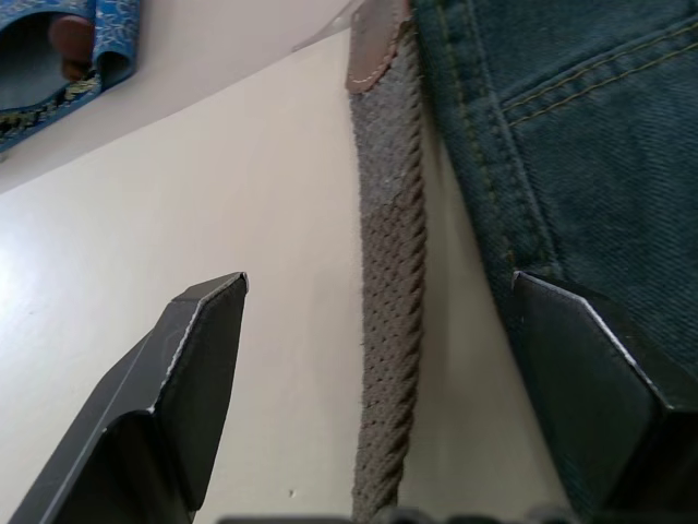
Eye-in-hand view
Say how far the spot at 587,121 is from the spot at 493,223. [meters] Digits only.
0.037
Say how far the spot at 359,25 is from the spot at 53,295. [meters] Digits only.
0.209
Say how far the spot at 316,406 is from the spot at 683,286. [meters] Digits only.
0.101
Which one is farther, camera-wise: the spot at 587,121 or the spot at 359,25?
spot at 359,25
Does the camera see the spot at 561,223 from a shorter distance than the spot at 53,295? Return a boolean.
True
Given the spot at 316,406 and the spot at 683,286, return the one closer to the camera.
spot at 683,286
